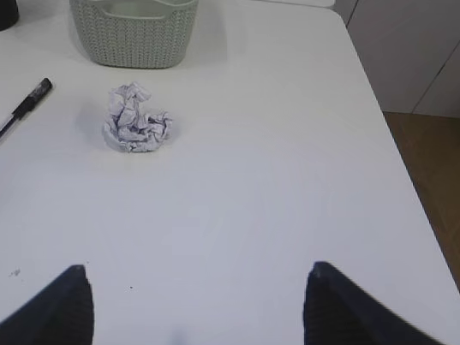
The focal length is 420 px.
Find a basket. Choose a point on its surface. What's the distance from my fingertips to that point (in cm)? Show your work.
Where the fingertips would meet: at (197, 275), depth ≈ 12.1 cm
Basket: at (132, 32), depth ≈ 48.1 cm
Forward = object depth − fingertip depth = 48.1 − 12.1 = 36.0 cm
Right of the fingertips ≈ -7.7 cm
Down from the fingertips ≈ -20.1 cm
Straight-line distance = √(forward² + right² + down²) = √(36.0² + (-7.7)² + (-20.1)²) = 41.9 cm
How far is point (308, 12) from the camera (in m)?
0.67
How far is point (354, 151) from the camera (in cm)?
47.9
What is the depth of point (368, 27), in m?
1.36
